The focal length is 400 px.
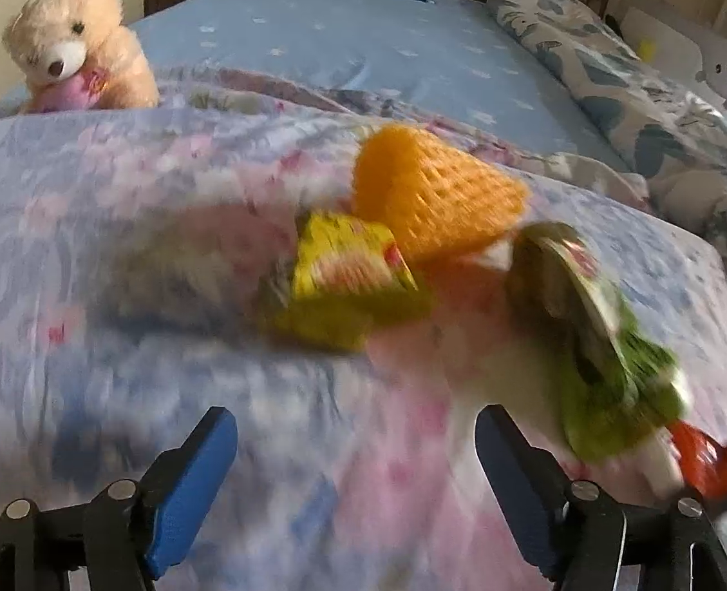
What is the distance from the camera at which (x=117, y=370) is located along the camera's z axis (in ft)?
0.454

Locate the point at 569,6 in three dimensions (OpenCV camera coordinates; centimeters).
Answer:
(97.0, -135.5, 130.2)

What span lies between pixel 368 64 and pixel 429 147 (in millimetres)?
579

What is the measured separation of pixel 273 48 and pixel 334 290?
699mm

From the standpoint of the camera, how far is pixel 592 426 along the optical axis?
14.6 cm

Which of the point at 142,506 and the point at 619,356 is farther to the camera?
the point at 619,356

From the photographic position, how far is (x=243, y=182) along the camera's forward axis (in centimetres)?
22.4

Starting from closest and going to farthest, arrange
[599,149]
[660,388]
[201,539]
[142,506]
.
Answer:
[142,506]
[201,539]
[660,388]
[599,149]

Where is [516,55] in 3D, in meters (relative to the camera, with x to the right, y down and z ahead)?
(0.435, -0.677, 0.915)

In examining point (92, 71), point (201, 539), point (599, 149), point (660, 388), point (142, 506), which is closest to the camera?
point (142, 506)

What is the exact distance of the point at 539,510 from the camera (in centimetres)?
6.9

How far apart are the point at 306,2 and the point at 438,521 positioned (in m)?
1.294

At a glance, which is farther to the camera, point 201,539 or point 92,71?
point 92,71

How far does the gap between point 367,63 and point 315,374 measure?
25.30 inches

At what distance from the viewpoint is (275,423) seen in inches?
5.45

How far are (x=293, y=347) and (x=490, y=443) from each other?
8.9 centimetres

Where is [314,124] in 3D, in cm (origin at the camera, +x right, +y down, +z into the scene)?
(-3.6, -13.0, 28.0)

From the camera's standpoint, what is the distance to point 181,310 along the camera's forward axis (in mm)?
163

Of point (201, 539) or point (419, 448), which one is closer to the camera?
point (201, 539)

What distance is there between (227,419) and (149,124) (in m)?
0.263

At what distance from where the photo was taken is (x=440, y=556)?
114 millimetres

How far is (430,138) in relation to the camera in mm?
159

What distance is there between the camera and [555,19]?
47.87 inches
